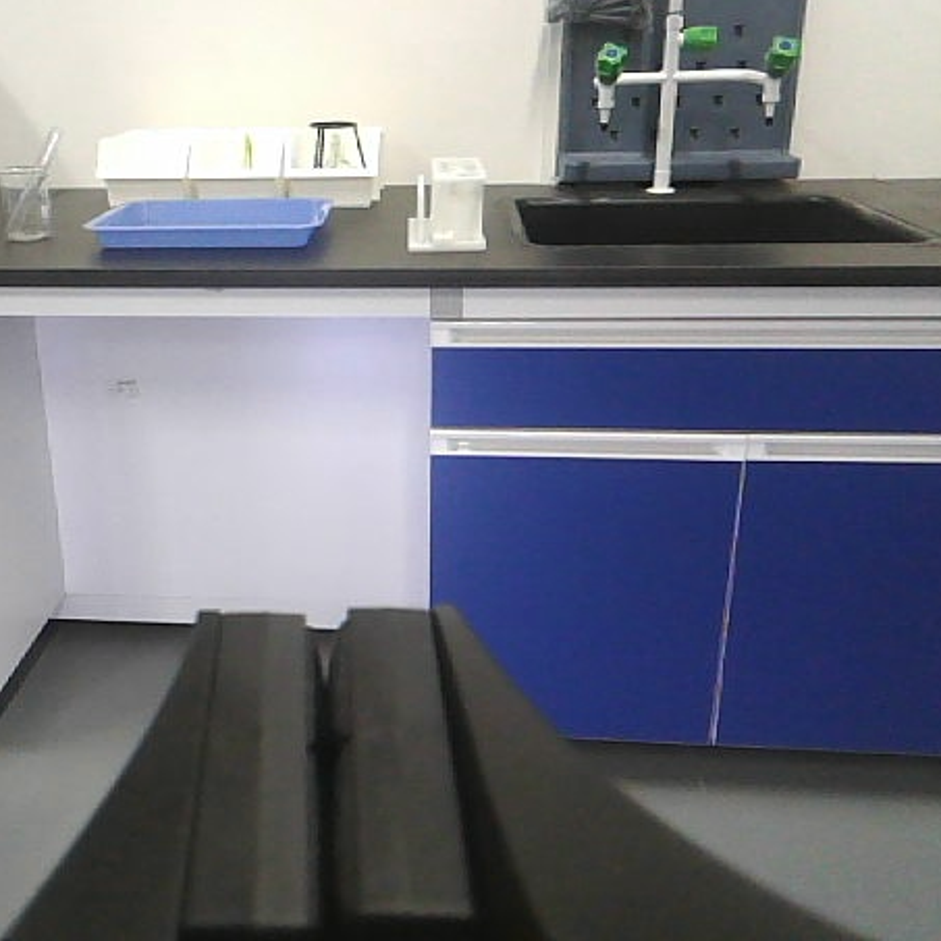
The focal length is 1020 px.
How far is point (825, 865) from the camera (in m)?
1.33
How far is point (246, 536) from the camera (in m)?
1.82
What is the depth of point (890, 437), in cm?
127.0
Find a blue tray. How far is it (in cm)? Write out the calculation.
Pixel: (113, 225)
Endpoints: (86, 224), (325, 221)
Size in the image = sqrt((325 - 86)**2 + (224 - 221)**2) = 239 px
Real size ~ 33.1 cm
Depth = focal length * real size / size in the image = 1020 * 33.1 / 239 = 141.3 cm
